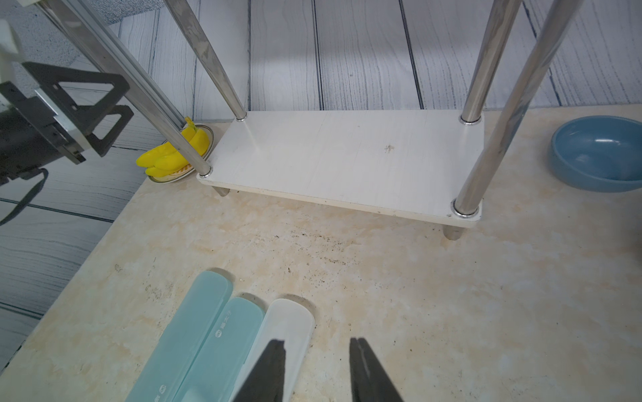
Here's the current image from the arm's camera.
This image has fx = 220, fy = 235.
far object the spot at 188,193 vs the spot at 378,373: spot at 188,193
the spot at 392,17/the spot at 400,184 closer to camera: spot at 400,184
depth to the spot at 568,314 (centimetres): 25.7
